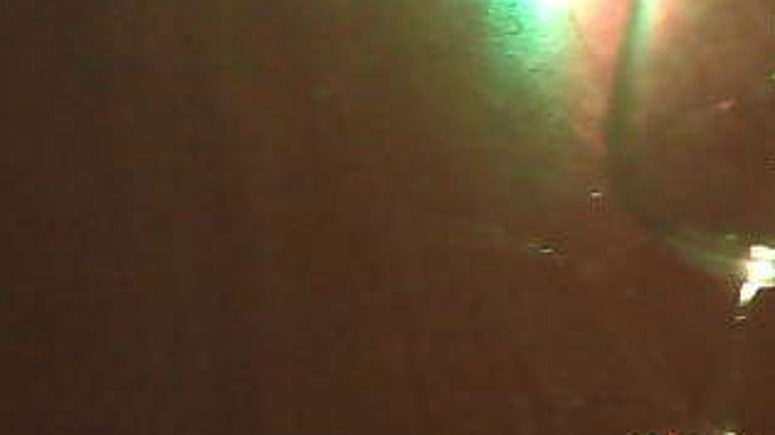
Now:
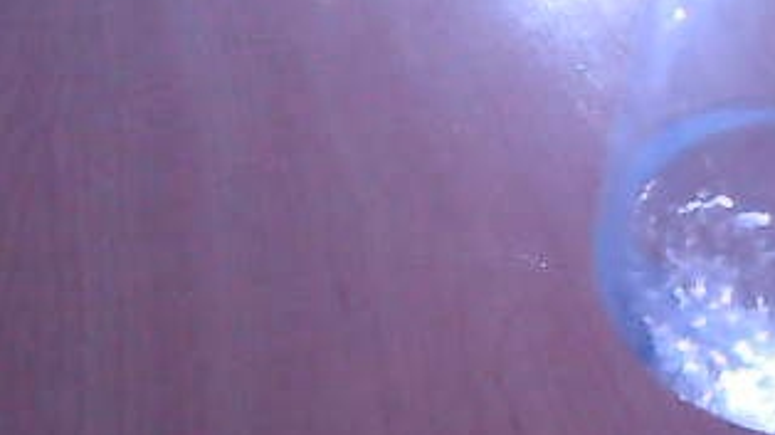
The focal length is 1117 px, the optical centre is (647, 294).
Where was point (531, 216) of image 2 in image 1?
[536, 213]
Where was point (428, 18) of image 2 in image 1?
[442, 58]
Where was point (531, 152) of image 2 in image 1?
[535, 163]
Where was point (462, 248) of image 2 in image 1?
[475, 238]
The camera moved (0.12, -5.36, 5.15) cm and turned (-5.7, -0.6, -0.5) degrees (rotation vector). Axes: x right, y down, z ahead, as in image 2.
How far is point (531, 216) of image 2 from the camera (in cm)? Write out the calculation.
Same point in image 1: (536, 213)
Lens distortion: small
Without the rotation = (536, 213) rotated by (5.7, 0.6, 0.5) degrees = (548, 99)
Disparity in y = 99 - 216 = -117 px
Pixels from centre = 99 - 294 = -195 px
Depth = (focal length · move down - pixels from centre · move ahead) / disparity = (1117 · (-5.36) - (-195) · 5.15) / (-117) = (-5987.12 - (-1004.25)) / (-117) = -4982.87 / (-117) = 42.6 cm
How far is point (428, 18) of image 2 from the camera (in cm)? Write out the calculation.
Same point in image 1: (442, 58)
Lens distortion: small
Without the rotation = (442, 58) rotated by (5.7, 0.6, 0.5) degrees = (451, -62)
Disparity in y = -62 - 18 = -80 px
Pixels from centre = -62 - 294 = -356 px
Depth = (focal length · move down - pixels from centre · move ahead) / disparity = (1117 · (-5.36) - (-356) · 5.15) / (-80) = (-5987.12 - (-1833.4)) / (-80) = -4153.72 / (-80) = 51.9 cm
